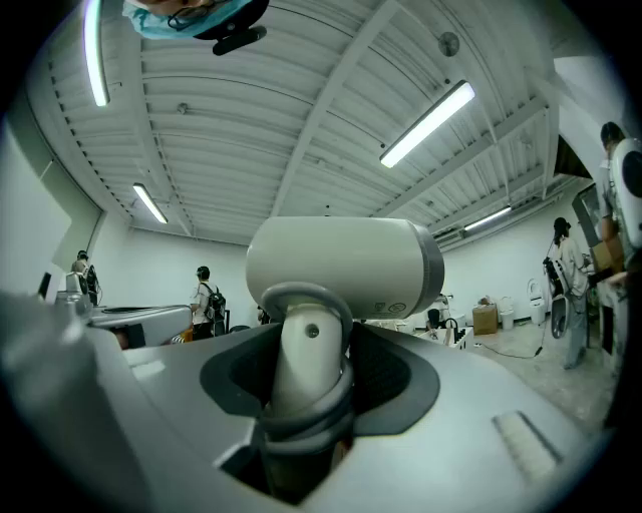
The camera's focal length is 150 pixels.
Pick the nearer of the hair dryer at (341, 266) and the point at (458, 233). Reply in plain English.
The hair dryer at (341, 266) is in front.
